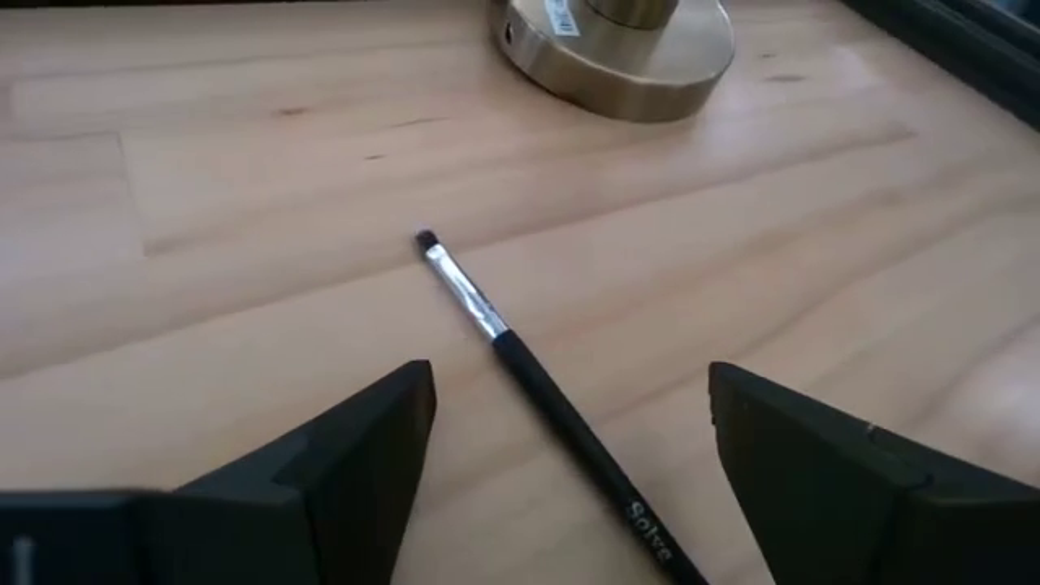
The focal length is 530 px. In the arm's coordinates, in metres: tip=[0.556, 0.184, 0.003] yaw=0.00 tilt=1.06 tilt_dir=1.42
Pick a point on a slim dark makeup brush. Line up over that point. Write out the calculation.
Slim dark makeup brush: at (537, 382)
Going straight down, the gripper lands at: (571, 390)
Offset right in the picture ≈ -0.008 m
Offset up in the picture ≈ 0.001 m
Picture right, in the arm's axes = (cos(yaw), sin(yaw)) = (cos(0.00), sin(0.00)) = (1.000, 0.000)
Picture up, in the arm's axes = (-sin(yaw), cos(yaw)) = (0.000, 1.000)
Move = offset right * picture right + offset up * picture up = -0.008 * (1.000, 0.000) + 0.001 * (0.000, 1.000) = (-0.008, 0.001) m
Goal = tip + move = (0.556, 0.184) + (-0.008, 0.001) = (0.548, 0.185) m
Length of the move = sqrt((-0.008)^2 + 0.001^2) = 0.008 m
Lined up already (within 0.02 m)? 0.008 < 0.02, so yes
